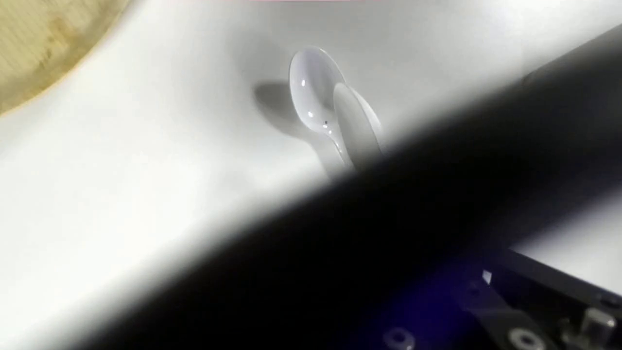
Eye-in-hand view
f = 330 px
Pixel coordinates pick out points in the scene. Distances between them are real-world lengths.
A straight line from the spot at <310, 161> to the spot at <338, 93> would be 4.9 cm long.
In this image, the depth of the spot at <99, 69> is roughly 20.2 cm.
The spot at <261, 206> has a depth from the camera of 21.6 cm.
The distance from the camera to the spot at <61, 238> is 19.8 cm.
